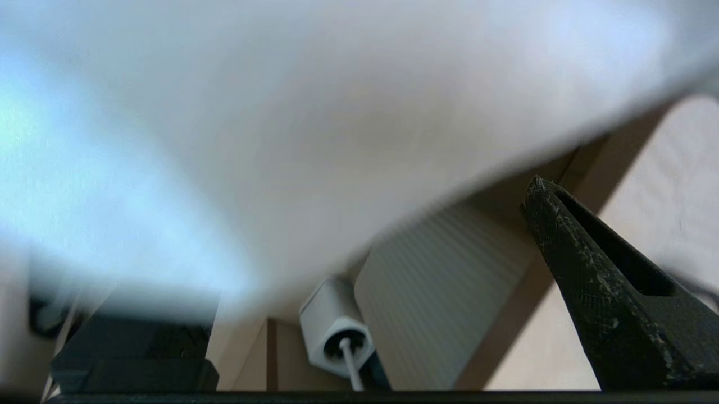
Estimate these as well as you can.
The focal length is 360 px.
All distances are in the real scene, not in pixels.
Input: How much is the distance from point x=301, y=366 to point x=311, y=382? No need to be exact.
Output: Just about 38 millimetres.
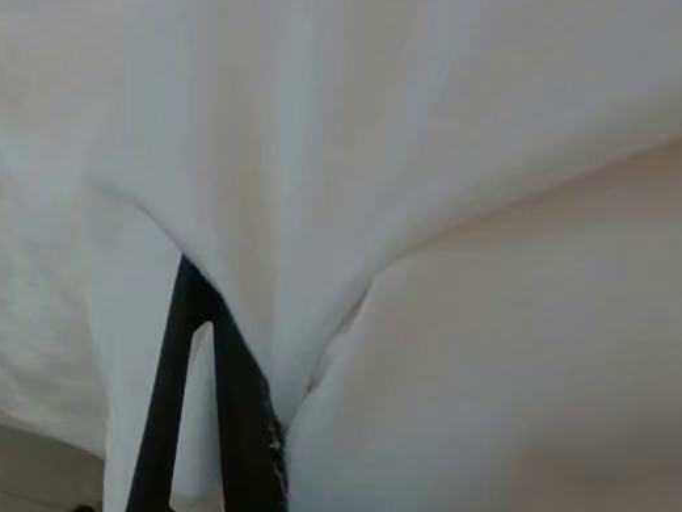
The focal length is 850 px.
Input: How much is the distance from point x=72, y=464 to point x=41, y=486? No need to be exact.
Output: Just about 55 millimetres.
